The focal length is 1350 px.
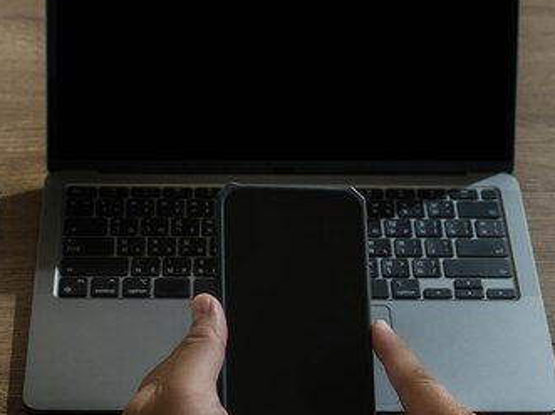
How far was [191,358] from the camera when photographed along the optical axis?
2.57 ft

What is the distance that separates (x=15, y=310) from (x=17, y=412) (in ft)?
0.28

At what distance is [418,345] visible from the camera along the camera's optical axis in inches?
35.1

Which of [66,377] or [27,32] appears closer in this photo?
[66,377]

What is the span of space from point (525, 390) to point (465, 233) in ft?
0.43

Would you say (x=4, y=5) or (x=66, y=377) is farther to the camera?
(x=4, y=5)

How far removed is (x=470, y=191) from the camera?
98cm

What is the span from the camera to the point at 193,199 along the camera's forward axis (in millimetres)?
964

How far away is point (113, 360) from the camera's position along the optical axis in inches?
34.4

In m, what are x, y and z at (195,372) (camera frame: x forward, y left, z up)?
(0.78, 0.05, -0.09)

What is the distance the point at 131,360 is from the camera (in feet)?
2.87

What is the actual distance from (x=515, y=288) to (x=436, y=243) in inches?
2.4

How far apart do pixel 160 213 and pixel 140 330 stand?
0.33 ft

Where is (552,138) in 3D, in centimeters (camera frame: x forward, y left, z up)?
(107, -21, 5)

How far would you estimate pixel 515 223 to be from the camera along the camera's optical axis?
0.97 meters

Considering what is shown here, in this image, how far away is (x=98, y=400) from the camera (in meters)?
0.85

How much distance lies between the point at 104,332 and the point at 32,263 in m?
0.09

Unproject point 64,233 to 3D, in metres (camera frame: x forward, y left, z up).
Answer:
(0.94, 0.15, -0.02)

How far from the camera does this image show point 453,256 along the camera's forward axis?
941mm

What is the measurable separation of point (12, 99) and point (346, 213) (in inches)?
13.8

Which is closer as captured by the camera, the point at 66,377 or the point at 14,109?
the point at 66,377
